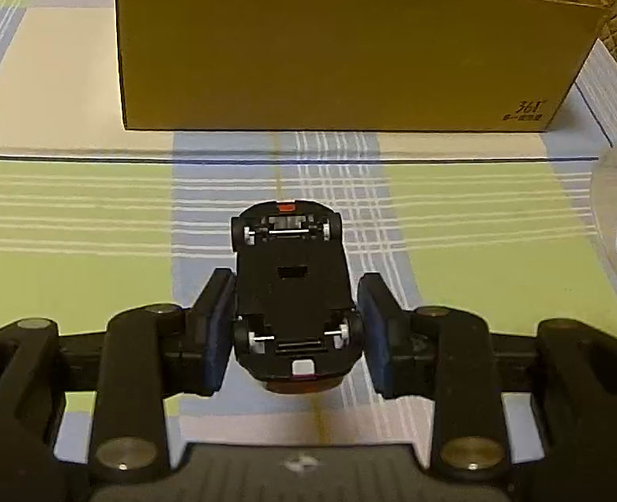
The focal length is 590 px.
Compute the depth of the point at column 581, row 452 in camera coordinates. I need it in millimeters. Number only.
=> 62
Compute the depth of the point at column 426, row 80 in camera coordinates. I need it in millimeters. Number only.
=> 385
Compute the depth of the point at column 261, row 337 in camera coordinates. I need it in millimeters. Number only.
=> 144
